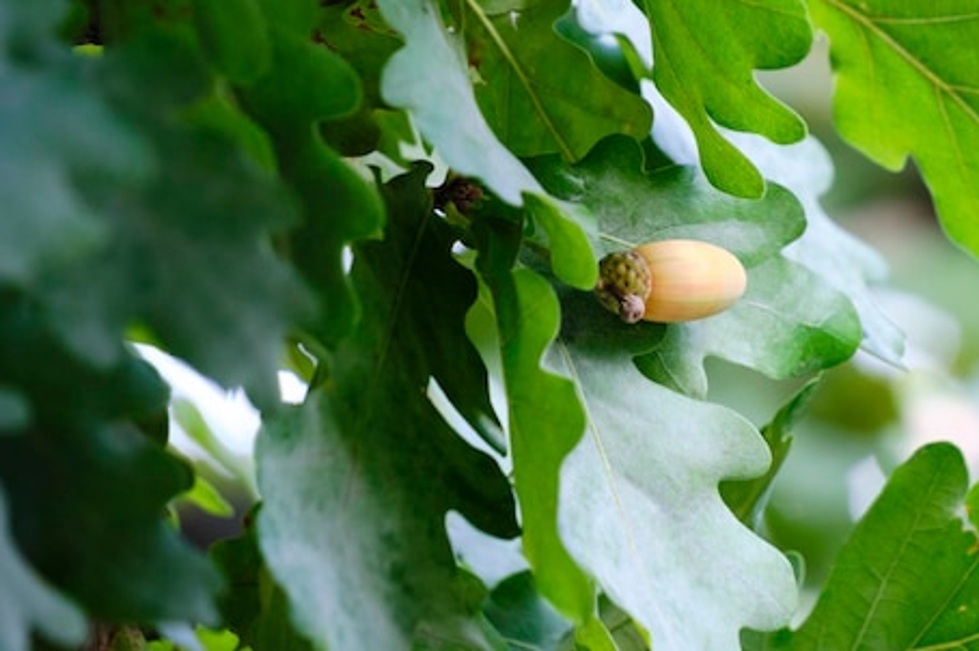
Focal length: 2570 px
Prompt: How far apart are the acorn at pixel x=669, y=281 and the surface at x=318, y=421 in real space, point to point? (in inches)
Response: 3.0

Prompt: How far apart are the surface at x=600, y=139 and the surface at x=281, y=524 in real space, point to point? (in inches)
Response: 4.3

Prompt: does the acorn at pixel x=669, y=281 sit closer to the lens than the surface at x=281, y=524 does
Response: nope

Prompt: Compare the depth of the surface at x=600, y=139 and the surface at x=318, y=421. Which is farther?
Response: surface at x=600, y=139

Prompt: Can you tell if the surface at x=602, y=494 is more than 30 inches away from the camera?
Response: nope

